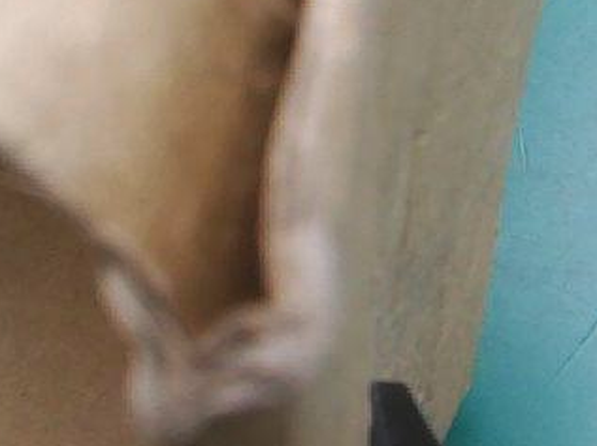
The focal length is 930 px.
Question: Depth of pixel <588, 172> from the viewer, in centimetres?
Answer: 25.7

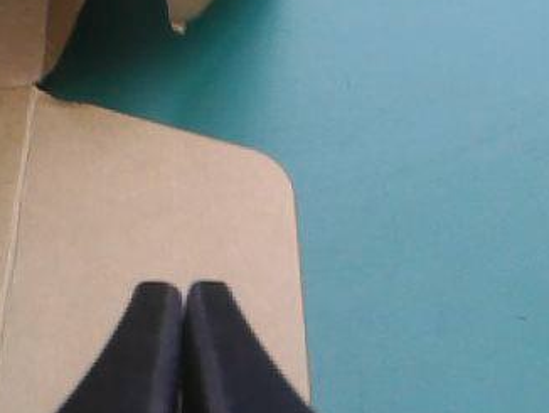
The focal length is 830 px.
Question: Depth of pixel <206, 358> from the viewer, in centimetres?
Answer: 9.7

